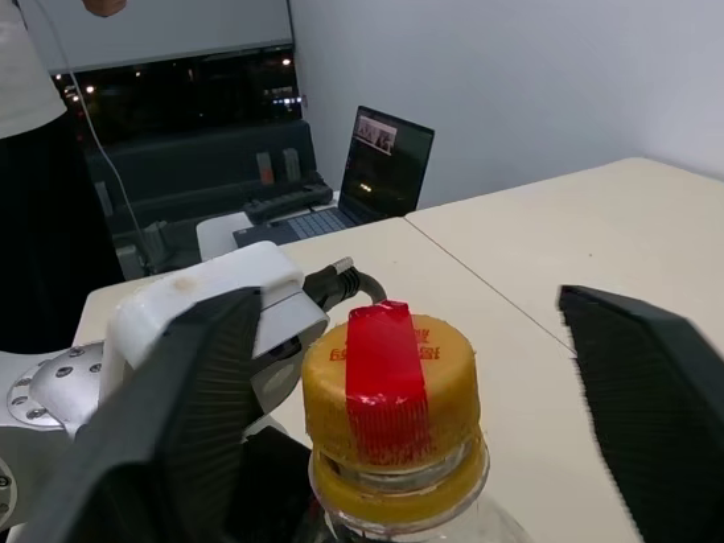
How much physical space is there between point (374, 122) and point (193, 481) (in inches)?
35.12

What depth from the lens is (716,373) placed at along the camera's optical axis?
68mm

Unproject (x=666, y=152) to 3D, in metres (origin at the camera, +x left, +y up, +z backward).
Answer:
(-0.431, 0.169, -0.730)

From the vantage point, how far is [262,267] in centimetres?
12.9

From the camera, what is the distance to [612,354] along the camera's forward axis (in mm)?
84

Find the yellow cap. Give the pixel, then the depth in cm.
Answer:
[390,379], 7.6 cm

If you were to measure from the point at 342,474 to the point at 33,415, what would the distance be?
0.504ft

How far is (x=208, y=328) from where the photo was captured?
0.251ft

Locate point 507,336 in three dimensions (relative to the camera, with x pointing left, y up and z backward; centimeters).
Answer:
(-11.6, -5.1, -41.9)

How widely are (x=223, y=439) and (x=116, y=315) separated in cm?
4.9

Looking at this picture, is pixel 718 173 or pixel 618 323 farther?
pixel 718 173

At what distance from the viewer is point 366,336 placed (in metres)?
0.09

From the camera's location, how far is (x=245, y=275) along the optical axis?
12.5cm

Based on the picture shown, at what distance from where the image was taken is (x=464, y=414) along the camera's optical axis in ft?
0.25

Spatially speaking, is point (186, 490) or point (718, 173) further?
point (718, 173)

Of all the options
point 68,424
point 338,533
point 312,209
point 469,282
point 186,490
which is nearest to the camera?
point 186,490

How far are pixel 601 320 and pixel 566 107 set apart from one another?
2.877 ft

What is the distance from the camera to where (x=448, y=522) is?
0.08 meters
